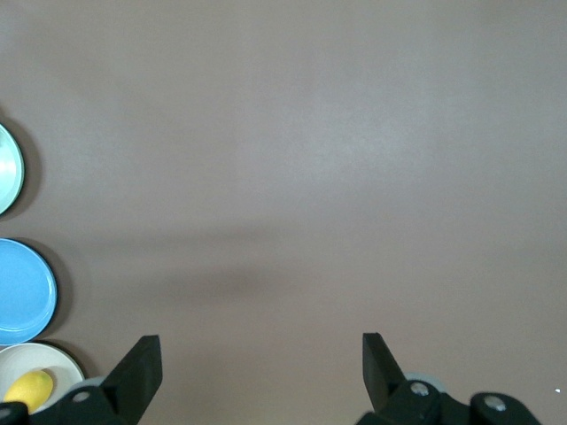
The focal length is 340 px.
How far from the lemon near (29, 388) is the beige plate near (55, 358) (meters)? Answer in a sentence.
Measured point to point, the beige plate near (55, 358) and the lemon near (29, 388) are 0.054 m apart.
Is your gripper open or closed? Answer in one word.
Open
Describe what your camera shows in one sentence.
Two dark gripper fingers reach in from the bottom over a plain greyish-beige surface, with a pale green dish, a blue dish and a white dish holding a yellow lemon-like object along the left edge.
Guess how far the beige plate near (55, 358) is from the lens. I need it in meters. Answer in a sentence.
The camera is separated from the beige plate near (55, 358) by 0.612 m.
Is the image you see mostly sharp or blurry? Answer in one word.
Sharp
